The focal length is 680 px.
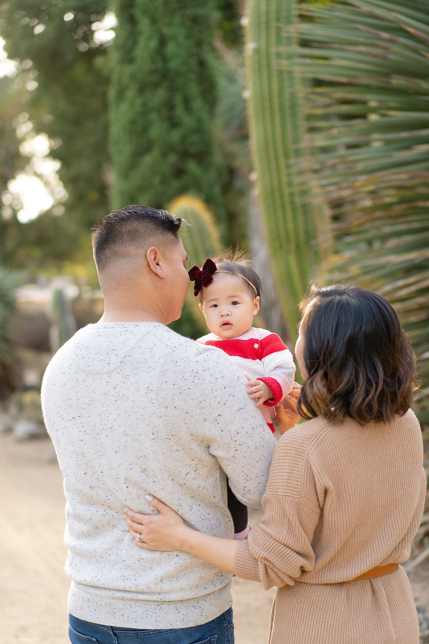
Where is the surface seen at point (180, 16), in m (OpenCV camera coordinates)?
(-0.53, -4.69, 10.62)

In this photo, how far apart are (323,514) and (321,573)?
0.16 metres

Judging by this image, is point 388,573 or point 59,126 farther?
point 59,126

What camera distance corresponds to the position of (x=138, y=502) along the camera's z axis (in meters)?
1.64

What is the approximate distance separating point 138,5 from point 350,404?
10.3m

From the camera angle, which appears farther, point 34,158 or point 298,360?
point 34,158

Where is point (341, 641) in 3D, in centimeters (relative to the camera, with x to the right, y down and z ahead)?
(31, 79, 165)

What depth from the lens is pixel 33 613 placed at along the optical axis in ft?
15.3

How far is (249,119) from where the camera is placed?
18.9 ft

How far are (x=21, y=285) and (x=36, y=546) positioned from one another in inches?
320

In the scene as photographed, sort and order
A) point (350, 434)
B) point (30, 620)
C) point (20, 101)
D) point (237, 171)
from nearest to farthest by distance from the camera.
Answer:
1. point (350, 434)
2. point (30, 620)
3. point (237, 171)
4. point (20, 101)

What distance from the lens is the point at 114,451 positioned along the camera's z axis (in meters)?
1.62

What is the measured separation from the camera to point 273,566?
1609mm

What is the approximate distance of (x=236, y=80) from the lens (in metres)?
13.0

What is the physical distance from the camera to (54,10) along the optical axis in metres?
12.8

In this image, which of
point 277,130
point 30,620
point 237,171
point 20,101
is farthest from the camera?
point 20,101

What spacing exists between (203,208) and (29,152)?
16308 mm

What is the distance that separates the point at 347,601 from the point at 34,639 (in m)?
3.29

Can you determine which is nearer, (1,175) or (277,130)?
(277,130)

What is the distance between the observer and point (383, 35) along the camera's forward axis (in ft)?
14.0

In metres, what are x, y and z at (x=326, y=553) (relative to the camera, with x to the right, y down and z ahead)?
(0.27, 0.56, 1.64)

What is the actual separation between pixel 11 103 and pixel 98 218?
65.9ft

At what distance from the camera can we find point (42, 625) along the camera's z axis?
4485 millimetres
